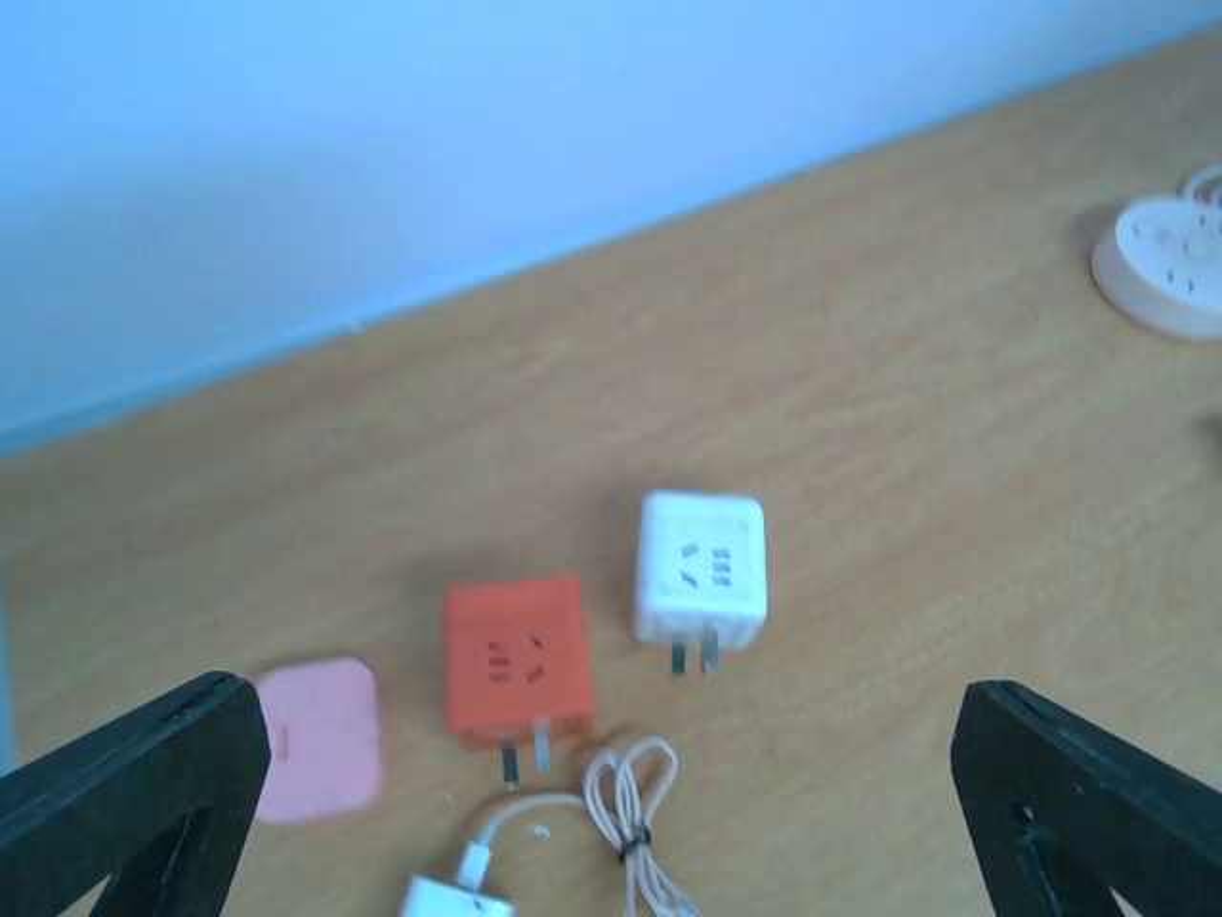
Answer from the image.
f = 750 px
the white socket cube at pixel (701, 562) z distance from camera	13 inches
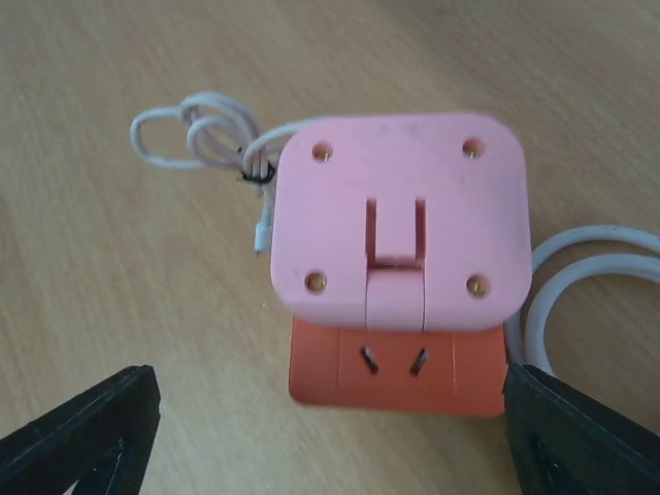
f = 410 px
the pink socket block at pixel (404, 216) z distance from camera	4 inches
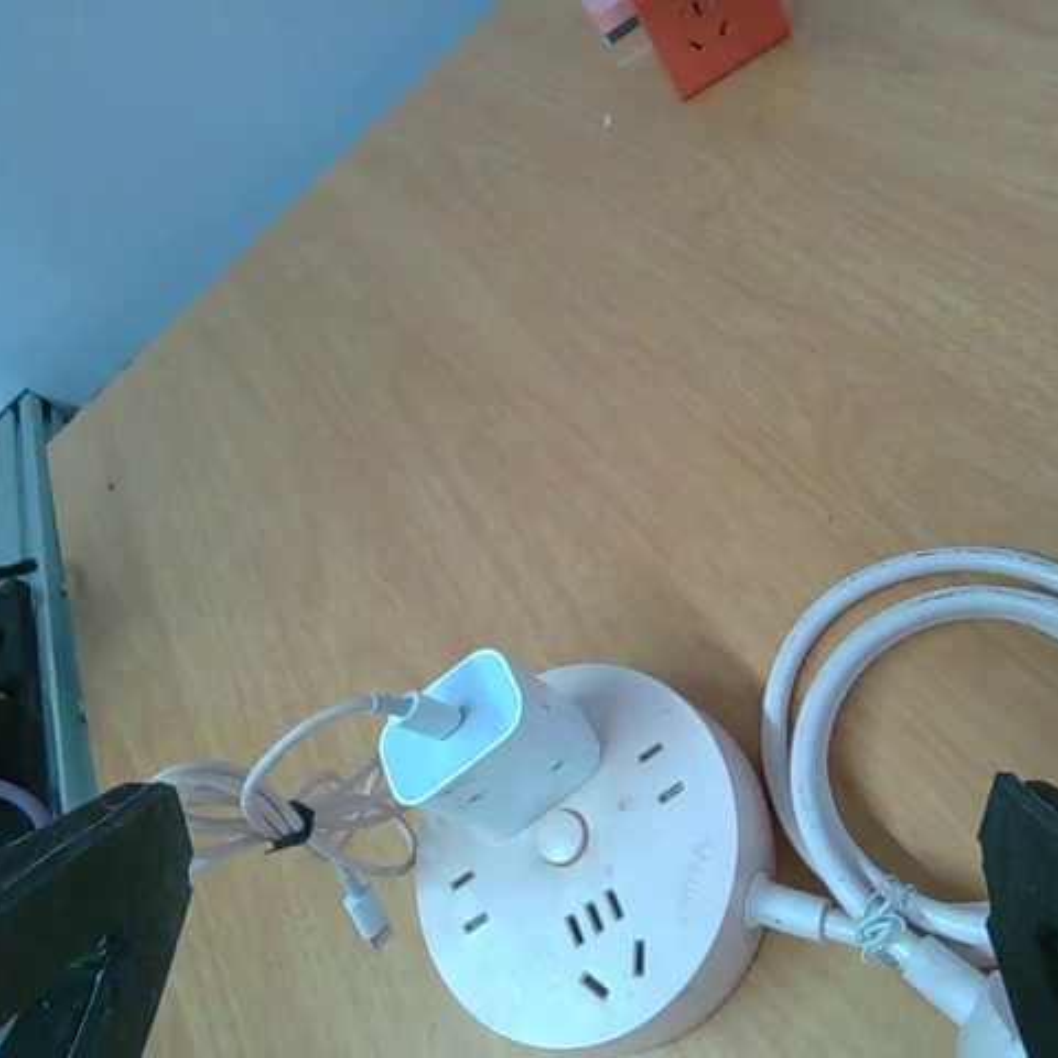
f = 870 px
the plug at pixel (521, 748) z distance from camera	8 inches
